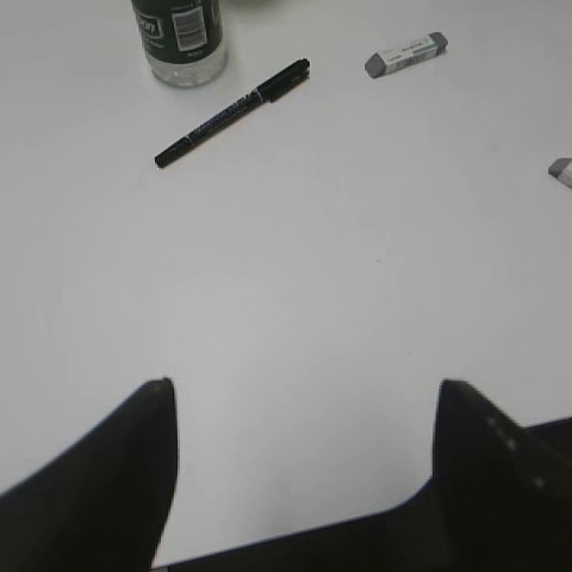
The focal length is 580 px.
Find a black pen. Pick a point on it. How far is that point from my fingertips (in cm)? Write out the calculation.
Where the fingertips would meet: pixel (303, 418), depth ≈ 12.0 cm
Black pen: pixel (294, 74), depth ≈ 44.2 cm
Ahead = object depth - fingertip depth = 44.2 - 12.0 = 32.2 cm
Right of the fingertips ≈ 0.0 cm
Down from the fingertips ≈ -17.4 cm
Straight-line distance = sqrt(ahead^2 + right^2 + down^2) = sqrt(32.2^2 + 0.0^2 + (-17.4)^2) = 36.6 cm
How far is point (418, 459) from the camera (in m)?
0.321
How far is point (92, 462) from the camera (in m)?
0.085
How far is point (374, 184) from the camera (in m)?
0.405
